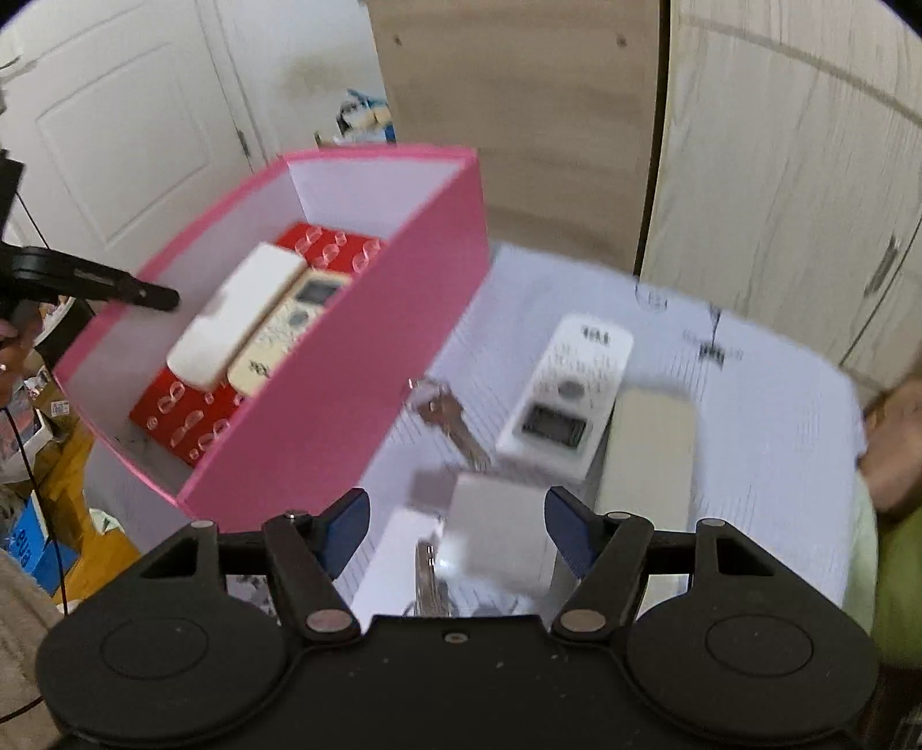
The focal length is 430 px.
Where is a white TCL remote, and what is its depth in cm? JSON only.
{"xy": [555, 428], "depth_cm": 24.1}
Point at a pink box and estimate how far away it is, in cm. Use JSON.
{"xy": [299, 443], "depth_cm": 18.8}
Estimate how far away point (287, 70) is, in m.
0.99
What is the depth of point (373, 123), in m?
0.93
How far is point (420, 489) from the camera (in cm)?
24.5
